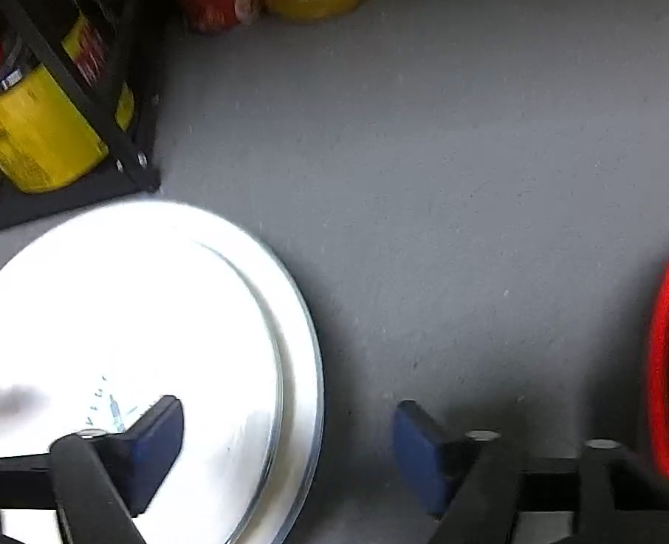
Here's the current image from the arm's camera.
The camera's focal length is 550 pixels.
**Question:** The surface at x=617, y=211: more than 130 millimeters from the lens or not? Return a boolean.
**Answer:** true

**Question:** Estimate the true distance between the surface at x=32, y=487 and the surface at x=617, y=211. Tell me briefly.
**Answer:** 276 millimeters

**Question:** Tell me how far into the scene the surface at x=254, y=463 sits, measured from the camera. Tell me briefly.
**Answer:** Close to 192 millimeters.

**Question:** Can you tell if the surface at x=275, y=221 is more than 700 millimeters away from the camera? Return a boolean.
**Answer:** false

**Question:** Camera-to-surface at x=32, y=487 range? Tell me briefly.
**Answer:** It's 80 millimeters away.

